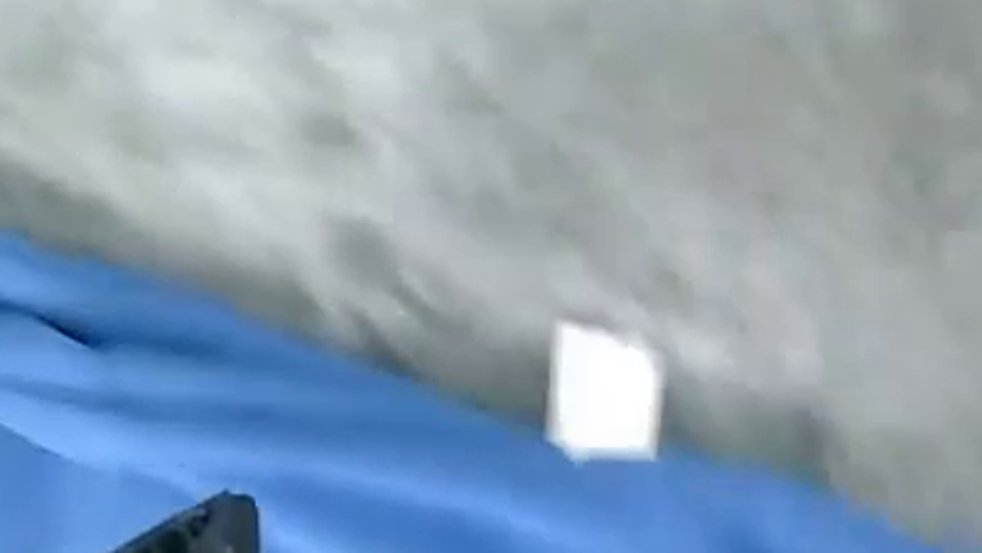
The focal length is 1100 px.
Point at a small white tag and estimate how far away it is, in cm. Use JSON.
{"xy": [605, 374], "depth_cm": 16.8}
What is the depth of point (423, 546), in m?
0.17
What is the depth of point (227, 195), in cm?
15.7
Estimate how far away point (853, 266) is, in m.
0.16
